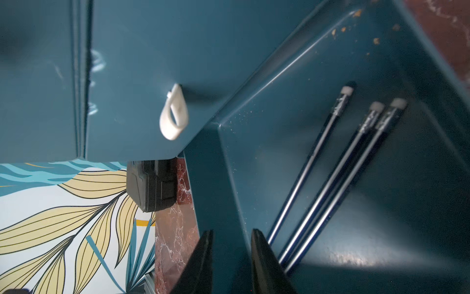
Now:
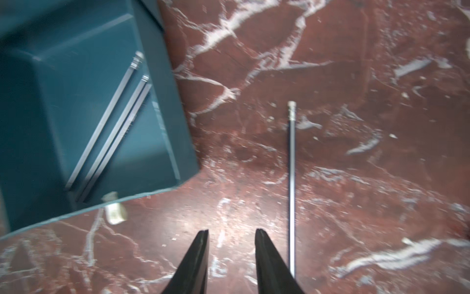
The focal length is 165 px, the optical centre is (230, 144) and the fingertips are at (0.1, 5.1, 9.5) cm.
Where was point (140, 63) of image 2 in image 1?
[345, 104]
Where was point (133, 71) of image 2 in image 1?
[334, 119]
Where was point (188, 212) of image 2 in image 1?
out of view
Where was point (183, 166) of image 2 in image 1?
out of view
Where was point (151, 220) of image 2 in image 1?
out of view
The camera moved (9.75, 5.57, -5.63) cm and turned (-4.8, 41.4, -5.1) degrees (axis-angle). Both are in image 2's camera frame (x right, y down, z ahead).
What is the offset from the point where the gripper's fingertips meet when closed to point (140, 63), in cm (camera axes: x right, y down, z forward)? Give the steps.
In image 1: (345, 104)
Lens distortion: small
Corrected for the turn = (345, 104) rotated by (4.8, -41.4, 5.1) degrees = (215, 101)
Disparity in x = 215 − 140 = 75 px
Pixels from centre = 215 − 230 = -15 px
Depth = (focal length × move right − pixels from centre × move ahead) ÷ disparity = (165 × 9.75 − (-15) × (-5.63)) ÷ 75 = (1608.75 − 84.45) ÷ 75 = 1524.3 ÷ 75 = 20.3 cm
Right of the camera ≈ -11.1 cm
Down from the camera ≈ -9.3 cm
Offset = (right, down, depth) − fingertips = (-11.1, -9.3, 20.3) − (0.1, 5.1, 9.5) = (-11.2, -14.4, 10.8) cm
Between the fingers? no
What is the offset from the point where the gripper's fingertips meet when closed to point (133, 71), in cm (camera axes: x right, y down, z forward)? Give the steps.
In image 1: (334, 119)
Lens distortion: small
Corrected for the turn = (334, 119) rotated by (4.8, -41.4, 5.1) degrees = (206, 112)
Disparity in x = 206 − 133 = 73 px
Pixels from centre = 206 − 230 = -24 px
Depth = (focal length × move right − pixels from centre × move ahead) ÷ disparity = (165 × 9.75 − (-24) × (-5.63)) ÷ 73 = (1608.75 − 135.12) ÷ 73 = 1473.63 ÷ 73 = 20.2 cm
Right of the camera ≈ -11.9 cm
Down from the camera ≈ -8.4 cm
Offset = (right, down, depth) − fingertips = (-11.9, -8.4, 20.2) − (0.1, 5.1, 9.5) = (-12.0, -13.5, 10.7) cm
Between the fingers? no
